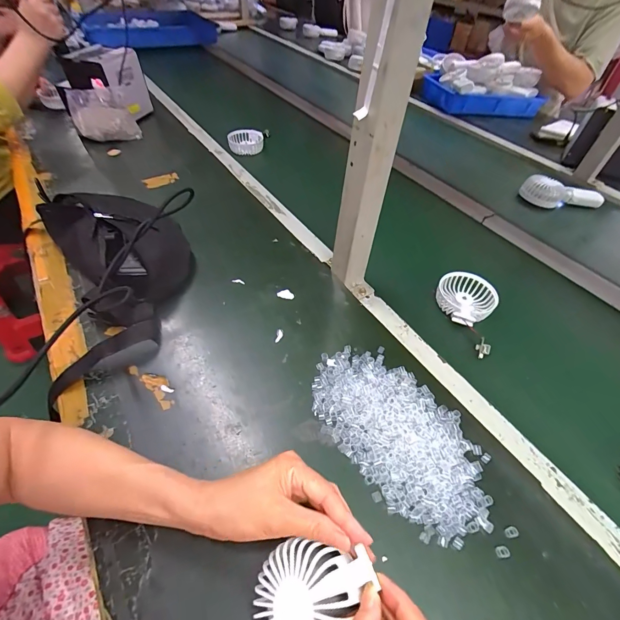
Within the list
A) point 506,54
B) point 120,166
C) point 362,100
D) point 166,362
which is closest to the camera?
point 362,100

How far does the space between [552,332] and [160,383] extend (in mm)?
771

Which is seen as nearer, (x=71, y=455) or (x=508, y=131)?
(x=71, y=455)

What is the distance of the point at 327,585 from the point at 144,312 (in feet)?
1.23

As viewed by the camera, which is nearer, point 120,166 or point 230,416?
point 230,416

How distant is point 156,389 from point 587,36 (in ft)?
5.18

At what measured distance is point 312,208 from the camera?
1.50 metres

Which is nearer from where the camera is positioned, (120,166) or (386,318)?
(386,318)

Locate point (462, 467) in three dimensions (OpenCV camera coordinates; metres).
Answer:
(0.159, 0.164, 0.356)

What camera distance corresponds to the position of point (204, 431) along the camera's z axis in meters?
0.38

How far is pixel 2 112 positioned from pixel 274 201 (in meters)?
0.61

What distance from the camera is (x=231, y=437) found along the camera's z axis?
14.96 inches

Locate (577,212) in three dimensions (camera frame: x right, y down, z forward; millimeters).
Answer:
(636, -232, 813)

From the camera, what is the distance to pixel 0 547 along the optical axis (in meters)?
0.38

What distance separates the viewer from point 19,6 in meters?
0.81

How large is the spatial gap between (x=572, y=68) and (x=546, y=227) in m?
0.70

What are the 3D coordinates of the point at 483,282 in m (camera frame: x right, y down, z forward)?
(0.282, -0.045, 0.556)

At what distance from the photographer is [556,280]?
69.8 centimetres

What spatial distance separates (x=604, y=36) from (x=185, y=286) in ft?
4.84

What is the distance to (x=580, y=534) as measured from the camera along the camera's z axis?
0.33 metres

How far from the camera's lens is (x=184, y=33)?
4.434 feet

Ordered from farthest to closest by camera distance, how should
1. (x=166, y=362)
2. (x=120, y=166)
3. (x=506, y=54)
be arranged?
1. (x=506, y=54)
2. (x=120, y=166)
3. (x=166, y=362)

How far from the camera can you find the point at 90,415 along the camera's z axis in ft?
1.28
